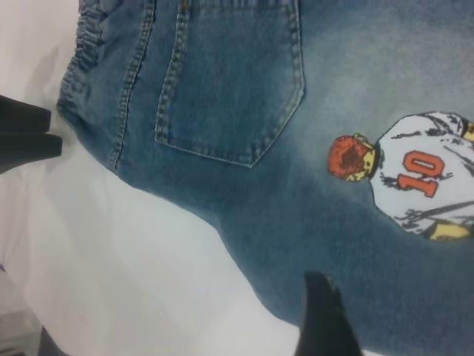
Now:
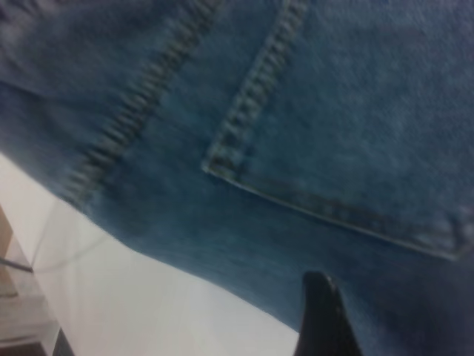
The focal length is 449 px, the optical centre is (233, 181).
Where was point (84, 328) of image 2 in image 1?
[44, 300]
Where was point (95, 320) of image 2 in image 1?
[50, 292]
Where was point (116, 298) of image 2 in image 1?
[62, 274]
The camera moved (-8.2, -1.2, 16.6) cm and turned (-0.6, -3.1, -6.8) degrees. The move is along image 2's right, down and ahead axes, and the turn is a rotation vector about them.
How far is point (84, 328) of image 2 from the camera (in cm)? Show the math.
In image 1: (44, 300)
Lens distortion: small
Without the rotation = (44, 300) rotated by (0.6, 3.1, 6.8) degrees = (60, 271)
Shift in y = 271 - 328 = -57 px
Pixels from centre = 271 - 181 = 90 px
Depth = (focal length · move down - pixels from centre · move ahead) / shift = (449 · (-1.2) - 90 · 16.6) / (-57) = (-538.8 - 1494) / (-57) = -2032.8 / (-57) = 35.7 cm
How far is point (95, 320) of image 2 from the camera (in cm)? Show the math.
In image 1: (50, 292)
Lens distortion: small
Without the rotation = (50, 292) rotated by (0.6, 3.1, 6.8) degrees = (67, 264)
Shift in y = 264 - 320 = -56 px
Pixels from centre = 264 - 181 = 83 px
Depth = (focal length · move down - pixels from centre · move ahead) / shift = (449 · (-1.2) - 83 · 16.6) / (-56) = (-538.8 - 1377.8) / (-56) = -1916.6 / (-56) = 34.2 cm
